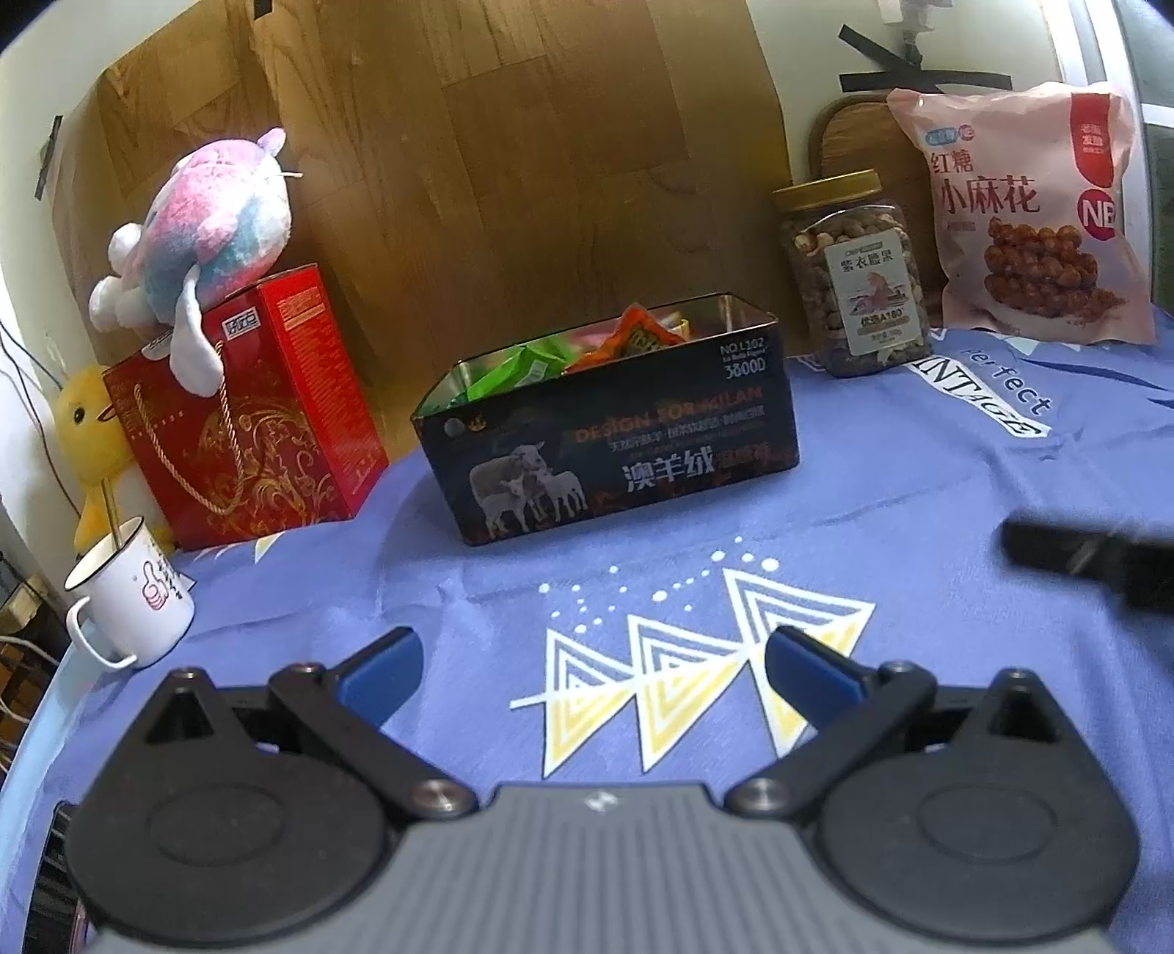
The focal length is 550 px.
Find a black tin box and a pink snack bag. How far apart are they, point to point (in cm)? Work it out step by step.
Black tin box: pixel (695, 415), depth ≈ 27.9 cm
Pink snack bag: pixel (1037, 256), depth ≈ 29.9 cm
Offset in the image plane ≈ 33.7 cm
Depth offset = 29.9 - 27.9 = 2.0 cm
Total distance = √(offset in the image plane² + depth offset²) = √(33.7² + 2.0²) = 33.8 cm
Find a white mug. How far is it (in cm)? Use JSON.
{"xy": [140, 617], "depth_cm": 27.7}
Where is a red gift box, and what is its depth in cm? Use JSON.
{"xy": [299, 455], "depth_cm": 36.8}
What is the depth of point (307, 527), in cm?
38.3
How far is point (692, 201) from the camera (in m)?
0.40
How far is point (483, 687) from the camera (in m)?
0.22
